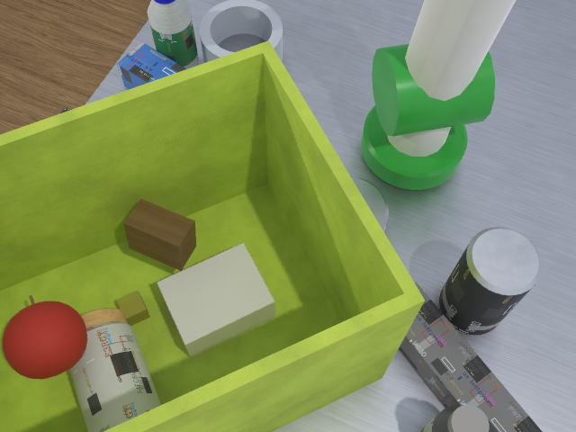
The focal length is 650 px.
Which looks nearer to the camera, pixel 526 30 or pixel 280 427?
pixel 280 427

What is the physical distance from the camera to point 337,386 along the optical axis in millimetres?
569

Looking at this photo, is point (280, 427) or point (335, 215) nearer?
point (335, 215)

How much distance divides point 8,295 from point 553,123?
65.3cm

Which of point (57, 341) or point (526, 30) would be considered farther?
point (526, 30)

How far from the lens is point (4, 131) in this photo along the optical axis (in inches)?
74.12

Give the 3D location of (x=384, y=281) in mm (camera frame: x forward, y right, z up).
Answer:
(477, 71, -48)

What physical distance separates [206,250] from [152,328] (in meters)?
0.100

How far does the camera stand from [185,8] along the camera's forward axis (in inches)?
29.30

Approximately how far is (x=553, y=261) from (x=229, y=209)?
358mm

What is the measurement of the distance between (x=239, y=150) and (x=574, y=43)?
19.27 inches

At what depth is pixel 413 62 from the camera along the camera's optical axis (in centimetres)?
60.1

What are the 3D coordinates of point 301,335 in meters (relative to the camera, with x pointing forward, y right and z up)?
(0.657, 0.013, -0.121)

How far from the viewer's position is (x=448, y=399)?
23.93 inches

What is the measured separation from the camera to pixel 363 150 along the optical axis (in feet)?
2.467

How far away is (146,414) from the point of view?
40.9cm

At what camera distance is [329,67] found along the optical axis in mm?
824
